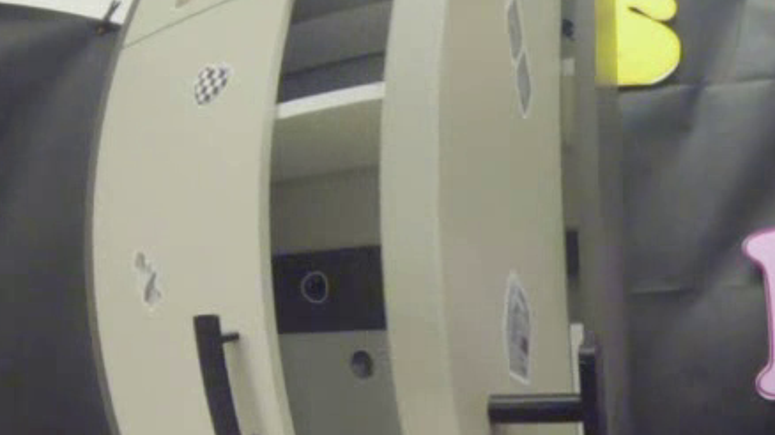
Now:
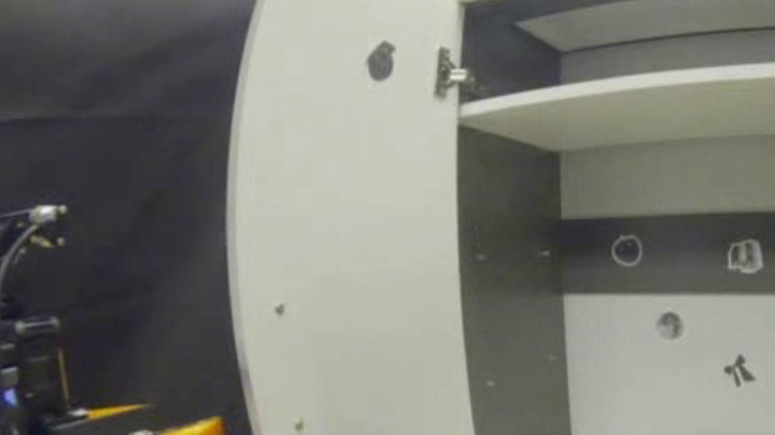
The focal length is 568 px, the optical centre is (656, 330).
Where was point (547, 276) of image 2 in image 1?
hidden
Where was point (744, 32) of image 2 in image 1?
hidden
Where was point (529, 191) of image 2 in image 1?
hidden
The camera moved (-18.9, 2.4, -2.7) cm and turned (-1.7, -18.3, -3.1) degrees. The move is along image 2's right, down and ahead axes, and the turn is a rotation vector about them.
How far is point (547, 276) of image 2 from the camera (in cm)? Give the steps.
In image 1: hidden, so can't triangulate
Depth ~ 81.6 cm
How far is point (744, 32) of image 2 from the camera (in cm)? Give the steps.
In image 1: hidden, so can't triangulate
Depth ~ 68.1 cm
